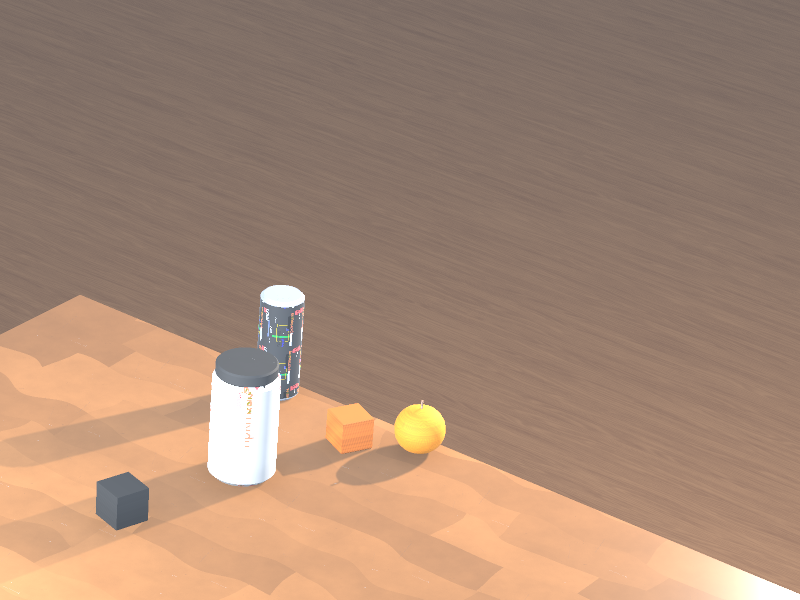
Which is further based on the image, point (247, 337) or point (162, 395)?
point (247, 337)

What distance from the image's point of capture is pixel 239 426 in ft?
11.371

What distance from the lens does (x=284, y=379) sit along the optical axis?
367.7 centimetres

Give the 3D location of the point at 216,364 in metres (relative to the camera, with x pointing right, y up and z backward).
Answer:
(-0.207, -0.073, -3.464)

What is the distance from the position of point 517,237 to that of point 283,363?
2650 mm

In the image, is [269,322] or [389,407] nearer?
[269,322]

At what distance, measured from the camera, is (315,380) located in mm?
5674

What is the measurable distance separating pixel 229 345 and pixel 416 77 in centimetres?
140.5

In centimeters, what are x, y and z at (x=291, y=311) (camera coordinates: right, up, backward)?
(-12.9, -1.4, -363.7)

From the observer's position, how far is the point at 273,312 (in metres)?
3.637

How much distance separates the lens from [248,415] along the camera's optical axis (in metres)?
3.460

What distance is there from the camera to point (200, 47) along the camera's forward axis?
7.060 m

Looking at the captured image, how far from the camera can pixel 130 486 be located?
3.409 metres

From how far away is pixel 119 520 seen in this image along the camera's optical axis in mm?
3400

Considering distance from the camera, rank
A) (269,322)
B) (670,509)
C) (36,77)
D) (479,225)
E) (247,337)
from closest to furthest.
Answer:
1. (269,322)
2. (670,509)
3. (247,337)
4. (479,225)
5. (36,77)

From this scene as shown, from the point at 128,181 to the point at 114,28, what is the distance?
0.838 metres

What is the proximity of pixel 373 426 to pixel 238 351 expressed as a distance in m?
0.204
